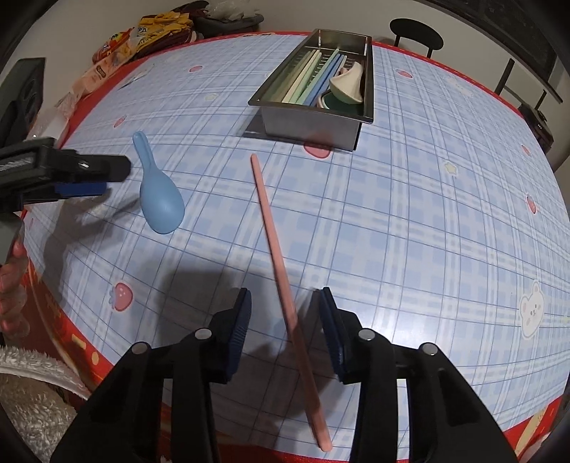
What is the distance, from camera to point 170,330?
129 millimetres

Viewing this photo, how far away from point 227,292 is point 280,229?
0.184 feet

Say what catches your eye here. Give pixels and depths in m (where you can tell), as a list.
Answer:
- steel utensil tray (321, 110): 0.140 m
- black chair (417, 39)
- pink chopstick (281, 278): 0.135 m

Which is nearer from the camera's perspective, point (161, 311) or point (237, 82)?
point (161, 311)

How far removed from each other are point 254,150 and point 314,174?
59 mm

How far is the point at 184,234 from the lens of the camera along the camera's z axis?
0.512 ft

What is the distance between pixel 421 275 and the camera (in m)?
0.130

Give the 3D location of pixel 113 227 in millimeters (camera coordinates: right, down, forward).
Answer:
(-166, -9, 166)

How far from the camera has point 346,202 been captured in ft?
0.510

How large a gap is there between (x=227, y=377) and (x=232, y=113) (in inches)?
9.36

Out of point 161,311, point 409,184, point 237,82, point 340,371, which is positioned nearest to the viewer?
point 340,371

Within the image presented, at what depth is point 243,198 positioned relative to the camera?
0.163 metres

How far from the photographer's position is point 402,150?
17.3 cm

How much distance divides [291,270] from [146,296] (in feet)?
0.367

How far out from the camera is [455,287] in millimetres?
123

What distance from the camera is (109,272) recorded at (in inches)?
5.84

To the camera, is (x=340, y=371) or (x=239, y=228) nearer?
(x=340, y=371)

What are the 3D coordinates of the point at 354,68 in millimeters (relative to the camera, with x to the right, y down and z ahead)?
(79, -189, 184)
